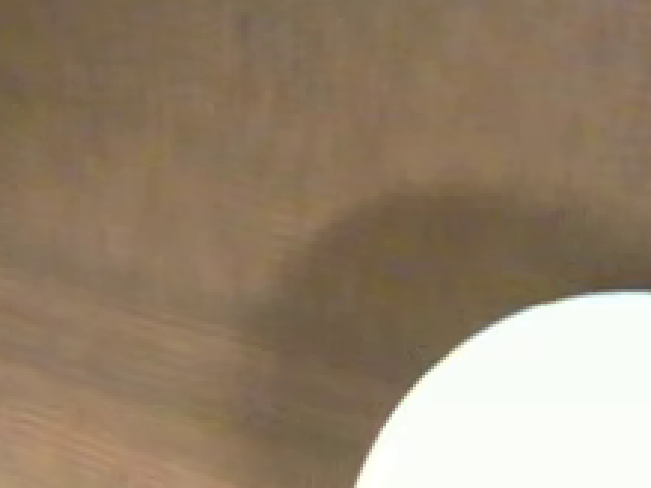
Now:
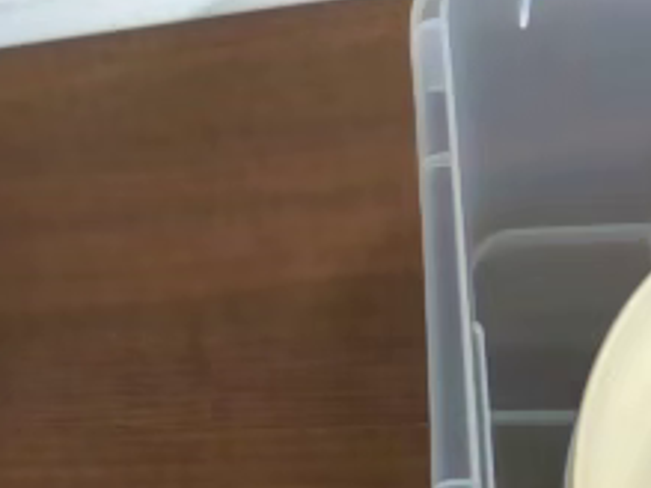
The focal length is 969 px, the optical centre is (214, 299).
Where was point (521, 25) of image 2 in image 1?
out of view
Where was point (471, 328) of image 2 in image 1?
out of view
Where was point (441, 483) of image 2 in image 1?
out of view
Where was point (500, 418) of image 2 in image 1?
out of view
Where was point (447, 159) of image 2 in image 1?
out of view
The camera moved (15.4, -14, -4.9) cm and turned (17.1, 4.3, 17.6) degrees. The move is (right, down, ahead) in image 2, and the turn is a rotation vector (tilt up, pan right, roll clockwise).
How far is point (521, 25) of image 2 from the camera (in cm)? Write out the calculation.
In image 1: out of view, so can't triangulate
Depth by eye ≈ 27.6 cm
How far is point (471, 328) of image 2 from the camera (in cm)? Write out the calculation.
In image 1: out of view, so can't triangulate
Depth by eye ≈ 22.0 cm
